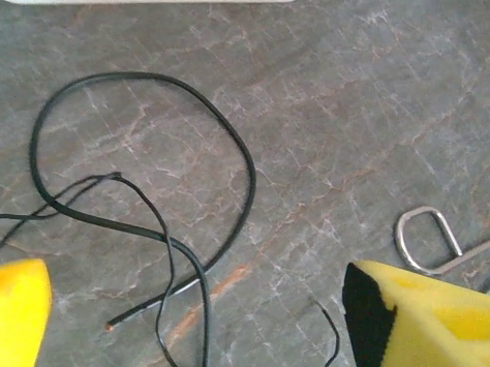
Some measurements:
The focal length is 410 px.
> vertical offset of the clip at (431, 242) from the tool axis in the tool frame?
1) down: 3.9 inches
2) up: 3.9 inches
1) down: 3.9 inches
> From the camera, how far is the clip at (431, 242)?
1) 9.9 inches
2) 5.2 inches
1) 9.9 inches
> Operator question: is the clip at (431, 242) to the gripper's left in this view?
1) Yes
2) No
2) No
